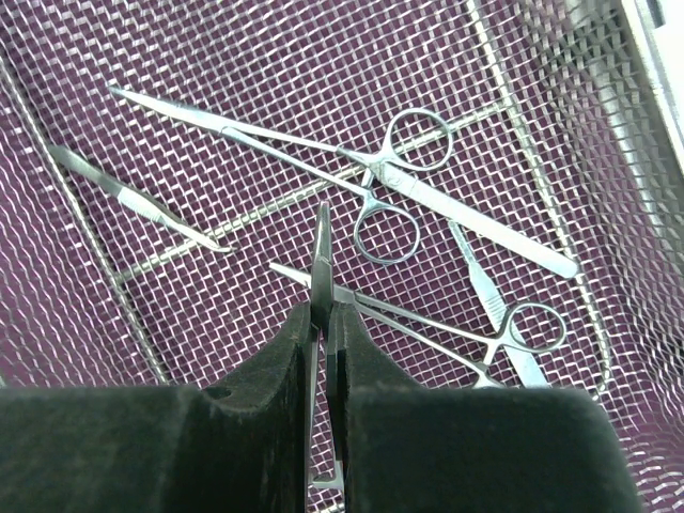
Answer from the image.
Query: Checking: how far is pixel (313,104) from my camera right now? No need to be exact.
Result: 19 centimeters
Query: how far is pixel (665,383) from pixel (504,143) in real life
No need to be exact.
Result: 13 centimeters
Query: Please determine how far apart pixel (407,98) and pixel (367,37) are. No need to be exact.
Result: 3 centimeters
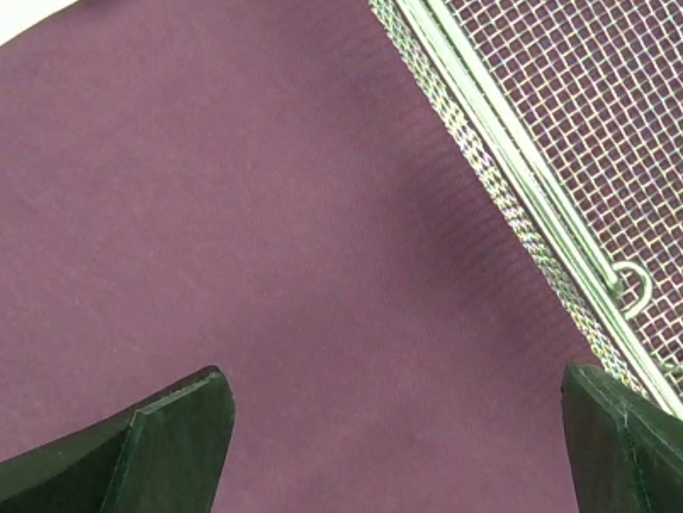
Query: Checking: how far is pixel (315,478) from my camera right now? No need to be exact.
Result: 25 centimeters
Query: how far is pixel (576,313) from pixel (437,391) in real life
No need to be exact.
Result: 6 centimeters
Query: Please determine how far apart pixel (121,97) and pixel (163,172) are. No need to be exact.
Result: 3 centimeters
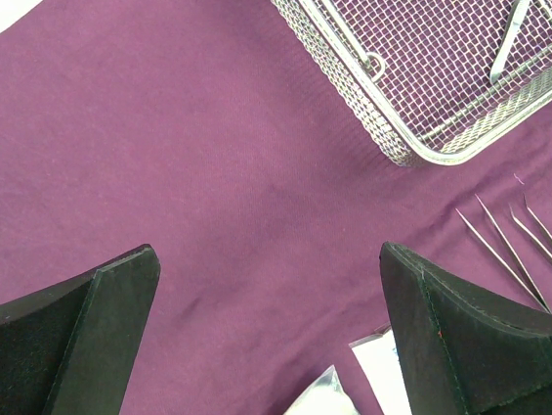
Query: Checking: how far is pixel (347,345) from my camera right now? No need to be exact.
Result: 28 centimeters
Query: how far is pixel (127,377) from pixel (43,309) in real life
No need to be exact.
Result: 5 centimeters
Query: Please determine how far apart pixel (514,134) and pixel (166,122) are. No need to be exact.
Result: 25 centimeters
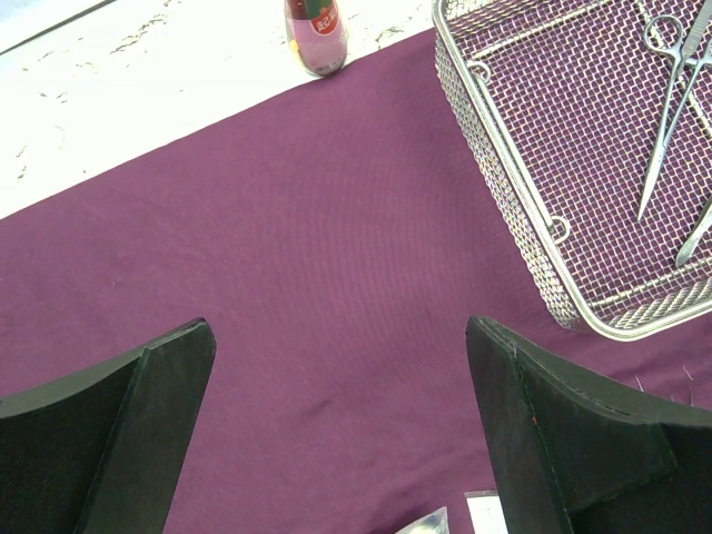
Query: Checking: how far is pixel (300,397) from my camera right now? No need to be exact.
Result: 32 centimeters
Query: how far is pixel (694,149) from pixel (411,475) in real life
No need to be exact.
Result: 31 centimeters
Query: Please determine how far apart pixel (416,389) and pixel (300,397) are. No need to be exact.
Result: 8 centimeters
